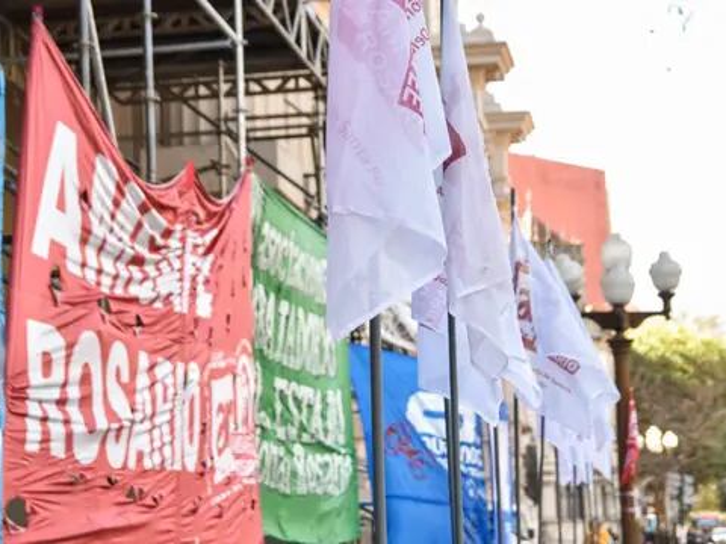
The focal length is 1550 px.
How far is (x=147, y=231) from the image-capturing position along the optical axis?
26.7 feet

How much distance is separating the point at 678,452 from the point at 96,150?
63447mm

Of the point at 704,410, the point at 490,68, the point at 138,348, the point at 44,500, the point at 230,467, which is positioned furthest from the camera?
the point at 704,410

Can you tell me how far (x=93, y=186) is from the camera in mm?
7152

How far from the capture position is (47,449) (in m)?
6.60

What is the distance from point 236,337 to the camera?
9.98m

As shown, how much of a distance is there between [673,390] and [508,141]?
34528 mm

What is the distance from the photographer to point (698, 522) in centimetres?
7394

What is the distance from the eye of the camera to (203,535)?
891 centimetres

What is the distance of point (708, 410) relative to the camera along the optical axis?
2758 inches

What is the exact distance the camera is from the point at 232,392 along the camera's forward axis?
32.0 feet

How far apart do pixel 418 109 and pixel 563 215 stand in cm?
7116

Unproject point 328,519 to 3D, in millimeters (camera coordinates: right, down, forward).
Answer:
(-284, 2061, 12875)

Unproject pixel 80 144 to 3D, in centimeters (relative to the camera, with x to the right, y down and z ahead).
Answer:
(-127, -58, 698)

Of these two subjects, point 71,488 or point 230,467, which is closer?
point 71,488

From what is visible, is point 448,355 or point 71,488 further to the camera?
point 448,355

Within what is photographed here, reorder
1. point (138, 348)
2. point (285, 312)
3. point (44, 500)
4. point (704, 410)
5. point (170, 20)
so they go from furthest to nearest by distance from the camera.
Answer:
point (704, 410) > point (170, 20) > point (285, 312) > point (138, 348) > point (44, 500)

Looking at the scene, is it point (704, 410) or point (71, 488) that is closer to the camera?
point (71, 488)

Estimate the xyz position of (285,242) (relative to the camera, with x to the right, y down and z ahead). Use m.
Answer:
(-0.60, -0.23, 11.87)

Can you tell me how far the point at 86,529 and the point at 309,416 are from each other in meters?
5.42

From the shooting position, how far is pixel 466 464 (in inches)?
599

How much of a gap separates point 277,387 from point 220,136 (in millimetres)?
4737

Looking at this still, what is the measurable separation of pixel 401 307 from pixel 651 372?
54526 millimetres
